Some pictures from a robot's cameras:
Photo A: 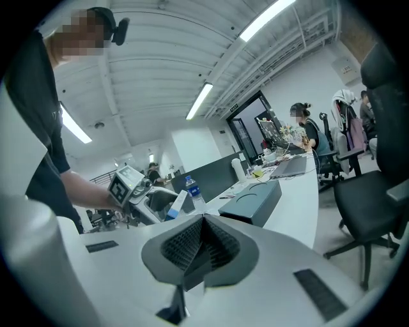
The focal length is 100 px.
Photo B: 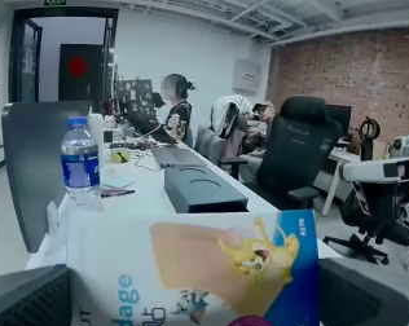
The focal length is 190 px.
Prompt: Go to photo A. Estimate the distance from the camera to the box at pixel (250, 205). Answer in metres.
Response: It's about 0.28 metres away.

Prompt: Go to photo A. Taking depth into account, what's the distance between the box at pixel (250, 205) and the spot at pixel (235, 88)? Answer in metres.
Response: Approximately 2.91 metres.

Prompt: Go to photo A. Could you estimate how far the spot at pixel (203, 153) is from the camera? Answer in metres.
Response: 2.86 metres from the camera.

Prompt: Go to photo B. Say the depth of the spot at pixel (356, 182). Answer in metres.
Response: I'd say 0.23 metres.

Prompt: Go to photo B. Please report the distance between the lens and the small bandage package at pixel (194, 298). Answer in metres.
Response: Close to 0.07 metres.

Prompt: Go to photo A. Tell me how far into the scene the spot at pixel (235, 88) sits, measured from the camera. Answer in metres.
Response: 2.11 metres, roughly.

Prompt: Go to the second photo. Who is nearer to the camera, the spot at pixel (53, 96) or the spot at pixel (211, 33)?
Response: the spot at pixel (53, 96)

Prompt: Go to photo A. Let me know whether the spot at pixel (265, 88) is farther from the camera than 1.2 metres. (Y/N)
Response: Y

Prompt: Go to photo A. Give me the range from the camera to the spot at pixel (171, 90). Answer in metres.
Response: Its depth is about 1.75 metres.

